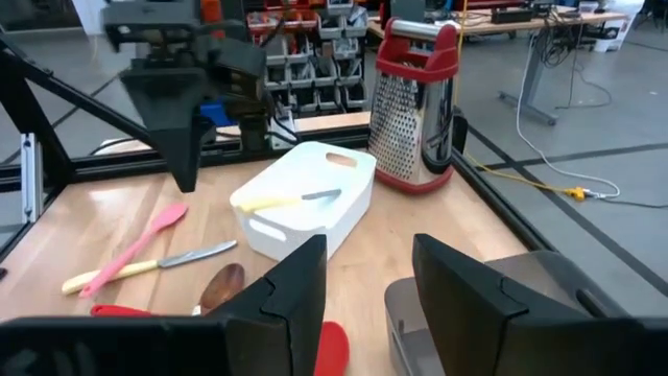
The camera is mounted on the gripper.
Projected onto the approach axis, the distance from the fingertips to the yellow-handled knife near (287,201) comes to 341 mm.
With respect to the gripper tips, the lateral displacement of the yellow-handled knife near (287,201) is 78 mm to the left.
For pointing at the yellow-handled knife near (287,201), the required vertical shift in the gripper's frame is down.
